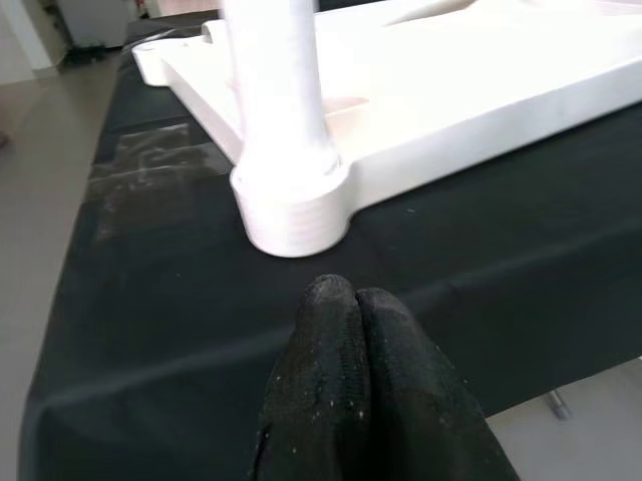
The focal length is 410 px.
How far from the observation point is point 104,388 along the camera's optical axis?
167 mm

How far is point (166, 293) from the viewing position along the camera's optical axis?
20.5cm

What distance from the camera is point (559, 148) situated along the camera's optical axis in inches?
10.76

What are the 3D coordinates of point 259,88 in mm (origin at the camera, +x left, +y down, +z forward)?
(27, -61, 163)

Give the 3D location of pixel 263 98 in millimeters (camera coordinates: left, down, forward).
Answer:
(26, -58, 165)

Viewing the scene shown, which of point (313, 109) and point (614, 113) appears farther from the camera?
point (614, 113)

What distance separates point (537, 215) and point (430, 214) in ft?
0.182

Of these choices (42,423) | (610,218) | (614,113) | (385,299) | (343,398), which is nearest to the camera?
(343,398)

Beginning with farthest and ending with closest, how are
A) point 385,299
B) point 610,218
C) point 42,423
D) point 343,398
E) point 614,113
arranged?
point 614,113, point 610,218, point 42,423, point 385,299, point 343,398

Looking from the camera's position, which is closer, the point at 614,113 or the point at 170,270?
the point at 170,270

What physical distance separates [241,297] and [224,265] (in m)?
0.027

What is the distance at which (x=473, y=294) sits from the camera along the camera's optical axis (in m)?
0.195

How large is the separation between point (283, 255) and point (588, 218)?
6.29 inches

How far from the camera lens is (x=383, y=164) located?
22.5 centimetres

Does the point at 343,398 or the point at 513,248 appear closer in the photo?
the point at 343,398

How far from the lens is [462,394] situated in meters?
0.063

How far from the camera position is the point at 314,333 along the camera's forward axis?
0.070 metres

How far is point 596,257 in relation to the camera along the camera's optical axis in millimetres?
205

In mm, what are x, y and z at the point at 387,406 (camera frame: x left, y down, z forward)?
(-9, 25, 63)

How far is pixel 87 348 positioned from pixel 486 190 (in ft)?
0.727

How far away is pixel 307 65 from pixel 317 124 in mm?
27

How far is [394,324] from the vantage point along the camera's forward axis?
7.5cm

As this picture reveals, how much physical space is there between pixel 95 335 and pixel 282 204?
103mm
